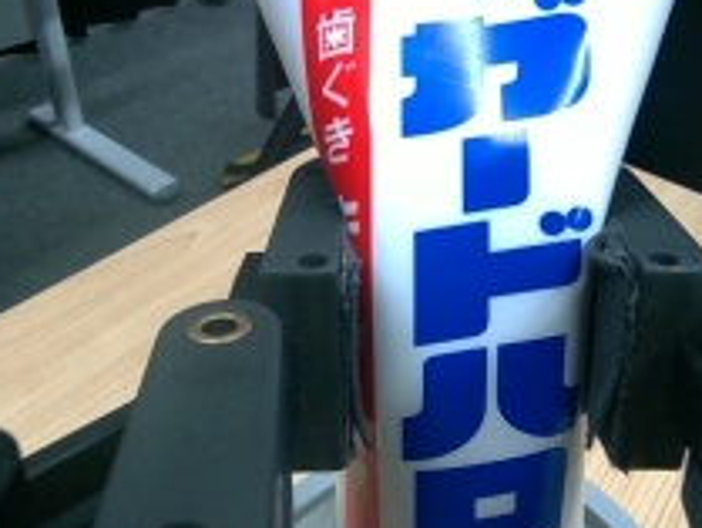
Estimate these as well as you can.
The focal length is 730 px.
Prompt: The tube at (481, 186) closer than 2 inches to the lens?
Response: No

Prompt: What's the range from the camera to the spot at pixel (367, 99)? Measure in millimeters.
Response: Around 82 millimeters.

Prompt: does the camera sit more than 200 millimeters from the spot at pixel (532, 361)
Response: No

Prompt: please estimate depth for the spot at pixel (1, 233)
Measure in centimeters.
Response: Depth: 151.1 centimeters.

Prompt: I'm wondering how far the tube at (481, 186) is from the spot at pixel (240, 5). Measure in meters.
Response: It comes to 2.670 meters.

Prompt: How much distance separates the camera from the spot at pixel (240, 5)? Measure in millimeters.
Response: Depth: 2563 millimeters.

